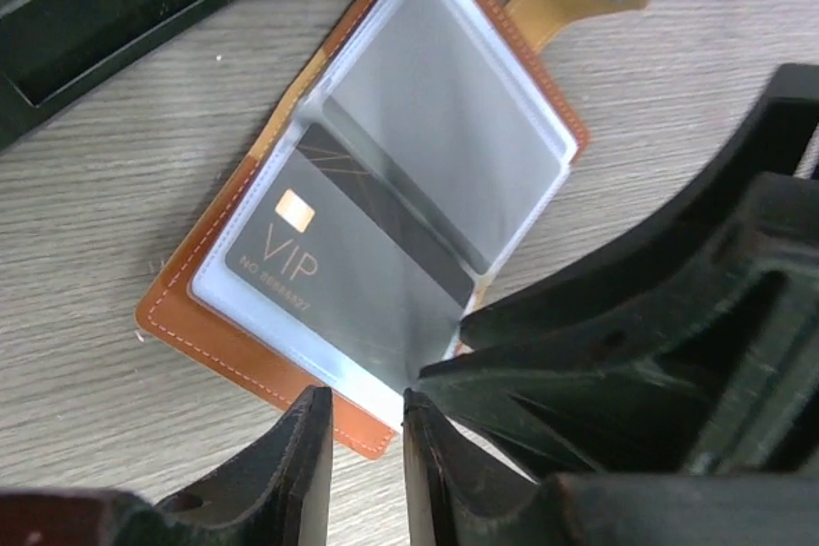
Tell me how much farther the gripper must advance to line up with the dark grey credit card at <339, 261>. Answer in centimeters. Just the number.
4.4

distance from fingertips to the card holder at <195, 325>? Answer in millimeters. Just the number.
57

